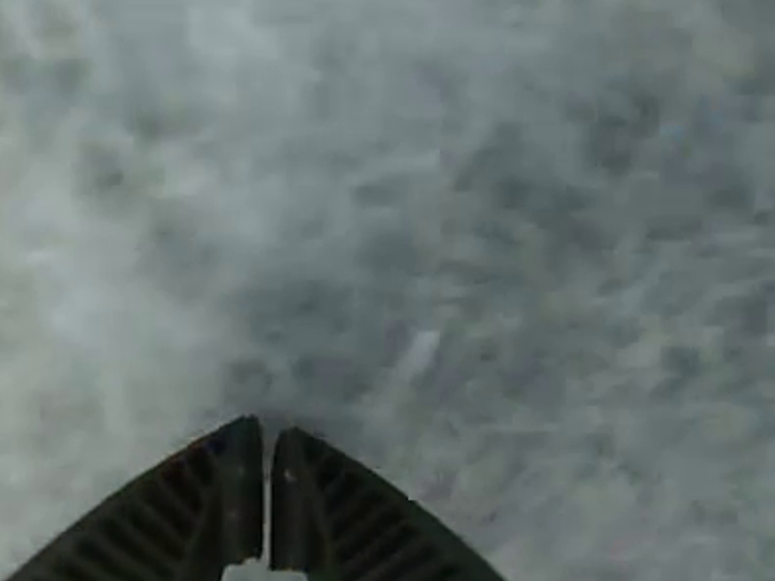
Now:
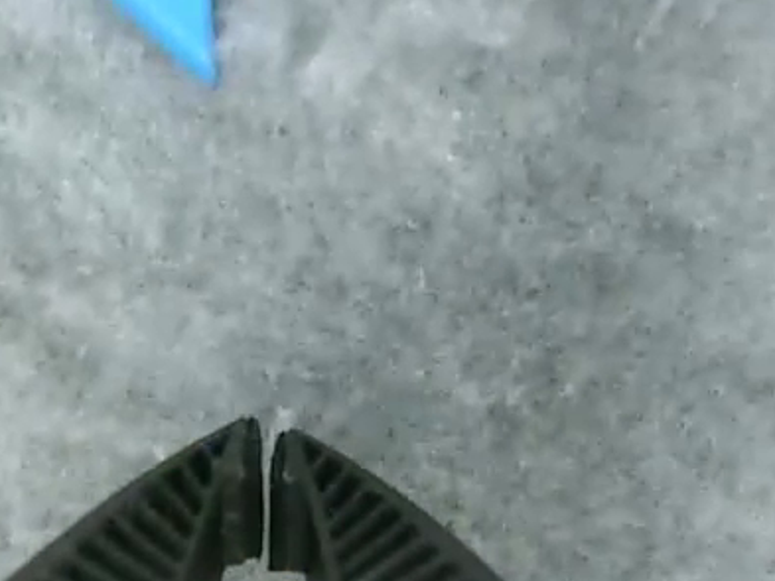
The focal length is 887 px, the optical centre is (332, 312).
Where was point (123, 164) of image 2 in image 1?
[265, 4]
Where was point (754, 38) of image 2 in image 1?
out of view
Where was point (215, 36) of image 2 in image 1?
out of view
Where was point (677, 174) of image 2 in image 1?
out of view
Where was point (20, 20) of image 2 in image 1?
out of view
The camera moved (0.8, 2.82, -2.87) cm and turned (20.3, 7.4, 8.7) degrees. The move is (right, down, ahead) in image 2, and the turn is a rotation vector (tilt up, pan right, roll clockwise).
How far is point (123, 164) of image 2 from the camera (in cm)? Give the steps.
Same point in image 1: (265, 4)
Lens distortion: small
Corrected for the turn = (265, 4) rotated by (-20.3, -7.4, -8.7) degrees = (133, 348)
Disparity in y = 348 − 164 = 184 px
Pixels from centre = 348 − 312 = 36 px
Depth = (focal length × move down − pixels from centre × move ahead) / disparity = (887 × 2.82 − 36 × (-2.87)) / 184 = (2501.34 − (-103.32)) / 184 = 2604.66 / 184 = 14.2 cm
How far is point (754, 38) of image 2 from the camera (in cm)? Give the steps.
Same point in image 1: out of view, so can't triangulate
Estimated depth ≈ 16.0 cm
